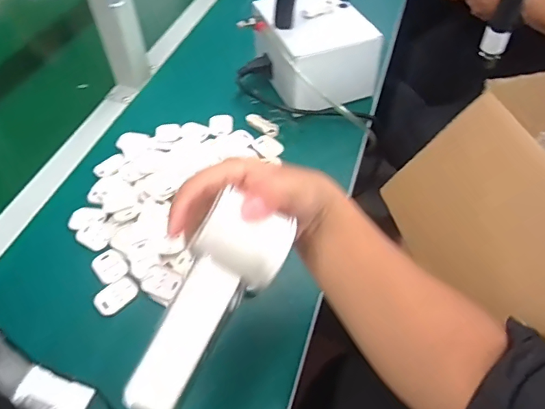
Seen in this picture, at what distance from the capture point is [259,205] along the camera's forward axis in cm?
30.2

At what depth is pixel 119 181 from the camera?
55.7cm

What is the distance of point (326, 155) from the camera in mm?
648

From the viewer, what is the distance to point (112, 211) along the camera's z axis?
1.761 feet

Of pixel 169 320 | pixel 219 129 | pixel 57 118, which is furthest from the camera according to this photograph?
pixel 57 118

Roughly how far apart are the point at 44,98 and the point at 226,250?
91.6 centimetres

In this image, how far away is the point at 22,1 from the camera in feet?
4.656

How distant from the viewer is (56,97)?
1.052 metres

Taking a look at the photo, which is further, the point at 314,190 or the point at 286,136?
the point at 286,136

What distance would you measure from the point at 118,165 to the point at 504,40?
52.1 centimetres

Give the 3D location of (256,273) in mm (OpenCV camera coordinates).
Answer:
(-11, 45, 315)

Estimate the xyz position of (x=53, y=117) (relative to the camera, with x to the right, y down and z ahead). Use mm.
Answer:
(-515, -206, 1065)

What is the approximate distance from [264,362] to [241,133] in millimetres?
298

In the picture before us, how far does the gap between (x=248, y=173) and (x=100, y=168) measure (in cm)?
32.2

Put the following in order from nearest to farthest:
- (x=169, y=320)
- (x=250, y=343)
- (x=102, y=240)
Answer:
1. (x=169, y=320)
2. (x=250, y=343)
3. (x=102, y=240)

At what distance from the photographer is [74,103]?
1.080m

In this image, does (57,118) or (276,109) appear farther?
(57,118)

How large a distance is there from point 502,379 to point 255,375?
0.210 m

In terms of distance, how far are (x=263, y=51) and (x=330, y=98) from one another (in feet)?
0.524

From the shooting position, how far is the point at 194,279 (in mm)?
320

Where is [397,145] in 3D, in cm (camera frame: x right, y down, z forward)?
(21.6, -10.4, 79.2)

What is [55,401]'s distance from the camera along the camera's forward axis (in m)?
0.348
